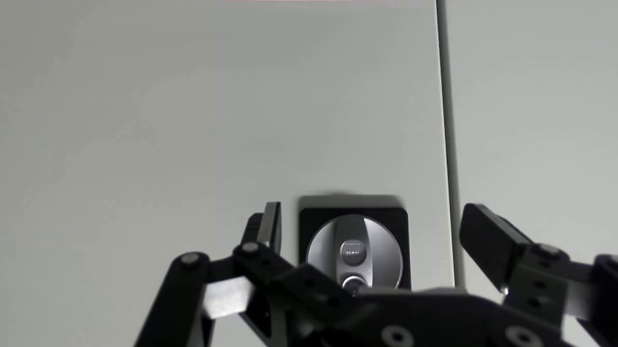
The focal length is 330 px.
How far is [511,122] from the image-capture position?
26.2 centimetres

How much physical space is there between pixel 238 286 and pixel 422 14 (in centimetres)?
27.6

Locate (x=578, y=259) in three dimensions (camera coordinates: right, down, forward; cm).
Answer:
(20.0, 6.3, 24.1)

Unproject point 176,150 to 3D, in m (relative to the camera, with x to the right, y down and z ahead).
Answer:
(-0.112, -0.020, 0.293)

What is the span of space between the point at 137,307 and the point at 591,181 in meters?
0.375

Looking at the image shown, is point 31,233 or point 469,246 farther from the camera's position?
point 31,233

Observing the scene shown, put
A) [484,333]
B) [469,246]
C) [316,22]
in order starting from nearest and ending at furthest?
[484,333], [469,246], [316,22]

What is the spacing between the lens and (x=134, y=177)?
0.960 feet

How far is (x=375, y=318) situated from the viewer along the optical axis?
0.247 ft

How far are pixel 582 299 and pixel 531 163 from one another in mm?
181

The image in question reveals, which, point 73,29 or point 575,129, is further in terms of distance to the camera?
point 73,29

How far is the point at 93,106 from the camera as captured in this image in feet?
1.009

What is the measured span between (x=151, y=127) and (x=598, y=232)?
0.368 metres

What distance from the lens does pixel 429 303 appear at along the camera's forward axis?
0.279 feet

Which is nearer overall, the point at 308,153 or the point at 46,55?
the point at 308,153

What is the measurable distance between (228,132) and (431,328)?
0.244 metres

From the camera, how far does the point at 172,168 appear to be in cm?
29.1

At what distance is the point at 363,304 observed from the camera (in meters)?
0.082

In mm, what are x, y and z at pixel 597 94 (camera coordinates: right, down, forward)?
(232, -62, 261)

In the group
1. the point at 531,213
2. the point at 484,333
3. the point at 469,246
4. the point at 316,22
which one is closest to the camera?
the point at 484,333

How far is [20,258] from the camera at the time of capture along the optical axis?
0.294 meters

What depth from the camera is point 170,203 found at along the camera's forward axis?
0.287m

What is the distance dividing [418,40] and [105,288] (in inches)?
13.36
